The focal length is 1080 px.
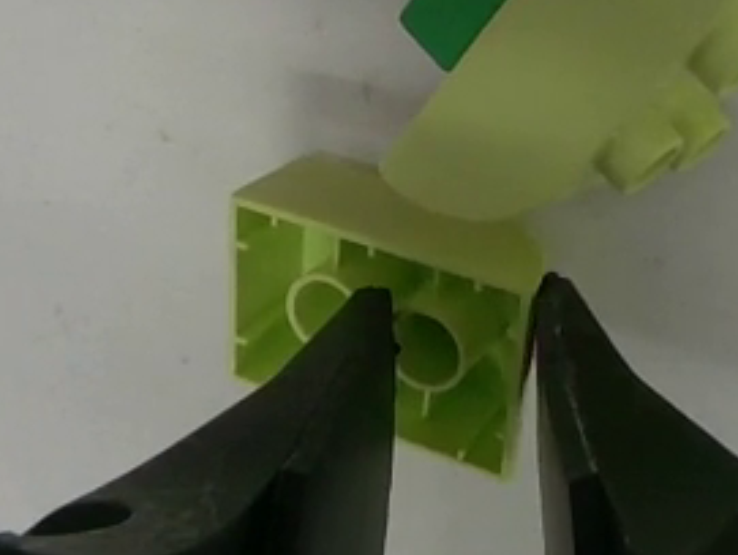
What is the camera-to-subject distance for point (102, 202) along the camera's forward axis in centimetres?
20.5

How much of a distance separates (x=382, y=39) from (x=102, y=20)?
0.182 ft

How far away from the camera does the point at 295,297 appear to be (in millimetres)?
157

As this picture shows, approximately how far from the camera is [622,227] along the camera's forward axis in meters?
0.153

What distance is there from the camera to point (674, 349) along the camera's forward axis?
0.513 feet

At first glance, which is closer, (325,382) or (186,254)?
(325,382)

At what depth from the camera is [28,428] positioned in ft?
0.784

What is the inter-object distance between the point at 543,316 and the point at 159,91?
0.090 metres

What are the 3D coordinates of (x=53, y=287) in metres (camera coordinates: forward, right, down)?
(0.219, -0.061, 0.001)

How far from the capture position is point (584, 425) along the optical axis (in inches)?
3.63

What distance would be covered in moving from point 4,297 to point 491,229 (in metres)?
0.117

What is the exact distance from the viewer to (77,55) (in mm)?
194

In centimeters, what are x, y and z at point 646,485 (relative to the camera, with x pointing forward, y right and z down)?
(7.8, 2.0, 1.5)

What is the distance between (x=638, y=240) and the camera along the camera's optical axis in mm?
153

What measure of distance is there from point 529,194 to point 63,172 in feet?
0.374

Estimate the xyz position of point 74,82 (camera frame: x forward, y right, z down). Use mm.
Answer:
(197, -52, -35)

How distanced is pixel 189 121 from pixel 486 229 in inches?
2.42

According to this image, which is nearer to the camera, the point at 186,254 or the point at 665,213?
the point at 665,213

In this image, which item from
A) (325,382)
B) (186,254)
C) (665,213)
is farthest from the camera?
(186,254)

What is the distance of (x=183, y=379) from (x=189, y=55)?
63mm

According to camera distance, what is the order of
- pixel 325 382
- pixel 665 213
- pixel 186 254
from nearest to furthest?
pixel 325 382
pixel 665 213
pixel 186 254

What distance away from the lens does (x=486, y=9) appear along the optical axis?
116mm
